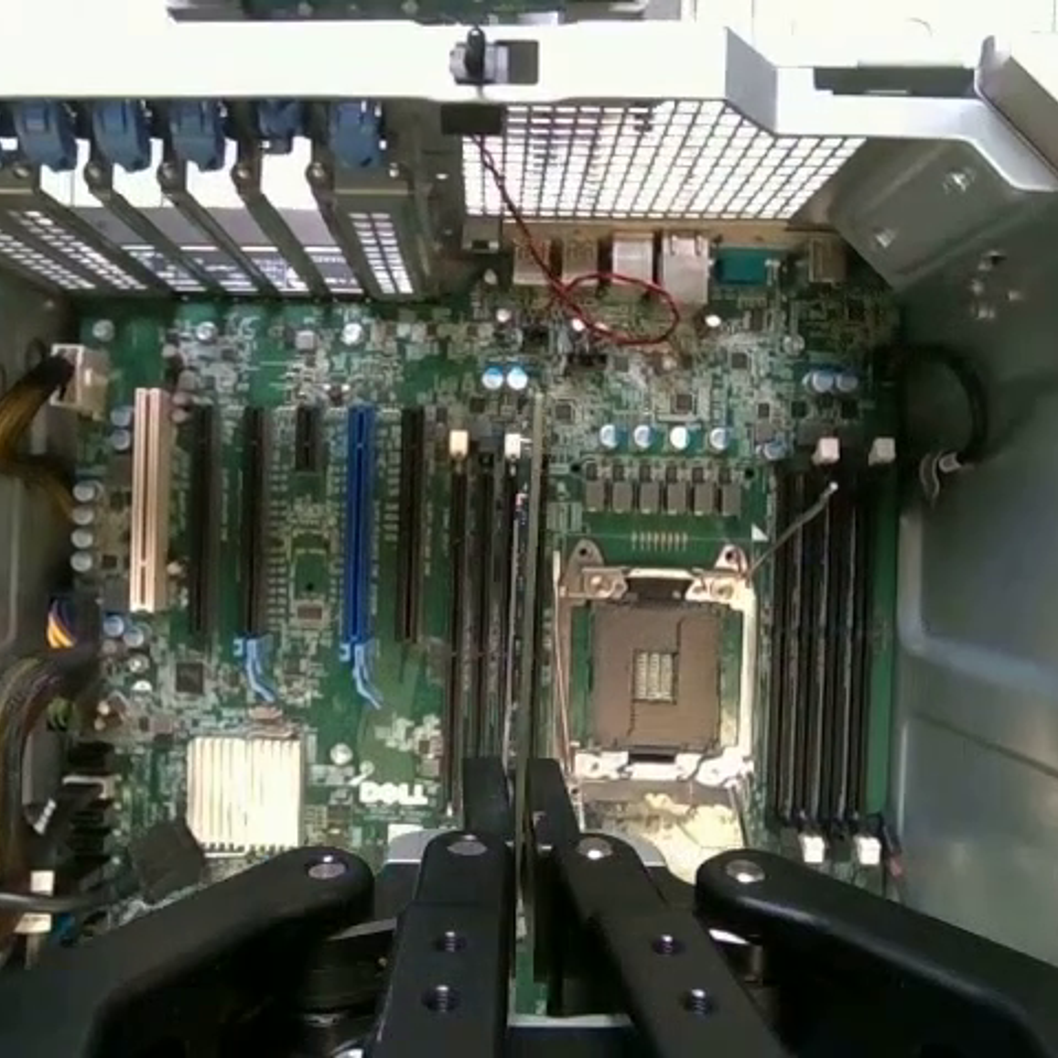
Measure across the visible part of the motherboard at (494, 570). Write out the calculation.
Real span ≈ 32.1 cm
Endpoints: (69, 583), (889, 559)
Span in pixels = sqrt((889 - 69)^2 + (583 - 559)^2) = 820 px
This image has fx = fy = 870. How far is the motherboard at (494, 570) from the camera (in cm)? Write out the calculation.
Distance from the camera = focal length * real span / span in pixels = 870 * 32.1 / 820 = 34.1 cm
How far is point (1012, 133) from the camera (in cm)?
19.9
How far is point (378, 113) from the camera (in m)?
0.220
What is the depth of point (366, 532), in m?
0.338
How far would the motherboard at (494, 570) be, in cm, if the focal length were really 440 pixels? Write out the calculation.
Distance from the camera = focal length * real span / span in pixels = 440 * 32.1 / 820 = 17.2 cm
